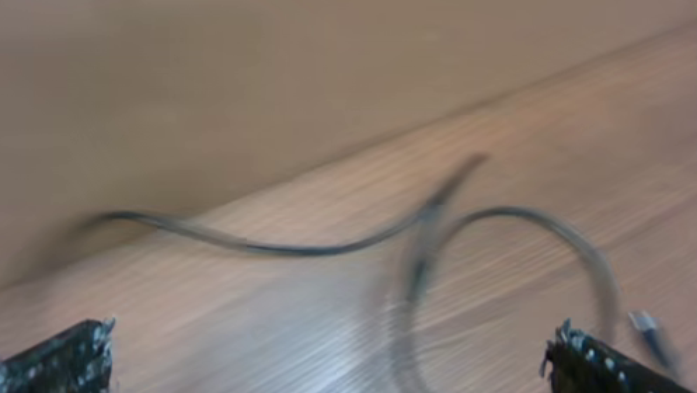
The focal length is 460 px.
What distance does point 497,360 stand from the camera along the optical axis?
0.327 m

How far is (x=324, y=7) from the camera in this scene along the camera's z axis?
0.264 meters

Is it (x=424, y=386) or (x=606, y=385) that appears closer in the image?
(x=606, y=385)

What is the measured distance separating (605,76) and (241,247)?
1.381ft

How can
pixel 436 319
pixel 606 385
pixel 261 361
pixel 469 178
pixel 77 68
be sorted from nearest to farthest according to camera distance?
pixel 606 385 → pixel 77 68 → pixel 261 361 → pixel 436 319 → pixel 469 178

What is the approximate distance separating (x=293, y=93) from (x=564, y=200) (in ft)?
0.841

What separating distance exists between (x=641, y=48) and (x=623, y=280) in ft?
1.001

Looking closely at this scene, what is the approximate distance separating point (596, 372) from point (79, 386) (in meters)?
0.094

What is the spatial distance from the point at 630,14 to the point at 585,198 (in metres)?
0.211

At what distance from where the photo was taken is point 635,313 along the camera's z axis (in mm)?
356

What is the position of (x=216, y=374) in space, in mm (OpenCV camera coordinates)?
(-88, 118, 302)

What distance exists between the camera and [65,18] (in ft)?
0.645

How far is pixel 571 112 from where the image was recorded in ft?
1.502

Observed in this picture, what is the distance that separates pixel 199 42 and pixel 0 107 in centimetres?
10.1

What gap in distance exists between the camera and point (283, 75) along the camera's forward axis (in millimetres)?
293

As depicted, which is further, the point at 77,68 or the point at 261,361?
the point at 261,361

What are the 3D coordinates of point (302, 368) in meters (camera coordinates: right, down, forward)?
(-0.032, 0.116, 0.310)

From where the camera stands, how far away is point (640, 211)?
40.7 cm

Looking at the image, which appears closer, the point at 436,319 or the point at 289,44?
the point at 289,44

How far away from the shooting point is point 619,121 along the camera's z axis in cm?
45.9

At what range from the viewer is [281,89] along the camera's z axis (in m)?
0.301

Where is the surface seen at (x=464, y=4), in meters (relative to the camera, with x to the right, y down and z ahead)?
(0.083, -0.137, 0.325)

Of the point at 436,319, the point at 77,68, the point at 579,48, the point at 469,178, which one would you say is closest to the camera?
the point at 77,68
